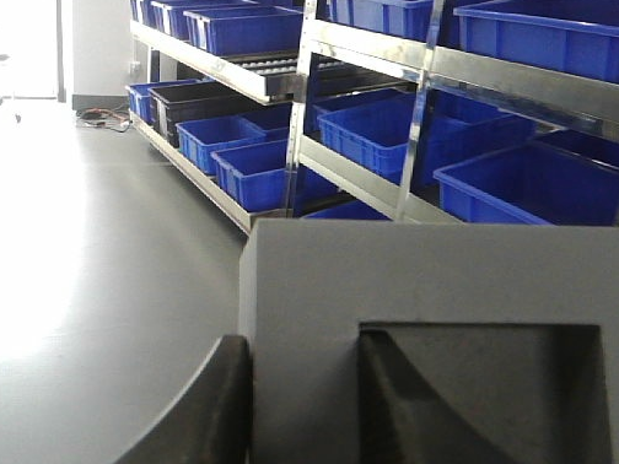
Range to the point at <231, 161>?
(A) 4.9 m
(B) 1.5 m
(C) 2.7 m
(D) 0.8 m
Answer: C
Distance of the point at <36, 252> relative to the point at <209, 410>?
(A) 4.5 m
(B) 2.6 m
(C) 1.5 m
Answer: B
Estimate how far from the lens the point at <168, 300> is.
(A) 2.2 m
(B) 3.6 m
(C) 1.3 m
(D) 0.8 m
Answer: A
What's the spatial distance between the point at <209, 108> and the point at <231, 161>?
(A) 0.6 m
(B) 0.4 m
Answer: A
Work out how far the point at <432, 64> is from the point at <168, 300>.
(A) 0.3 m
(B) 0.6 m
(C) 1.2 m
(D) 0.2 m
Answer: C
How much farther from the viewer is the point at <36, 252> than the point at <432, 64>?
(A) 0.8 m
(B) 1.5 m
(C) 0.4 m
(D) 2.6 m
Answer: A
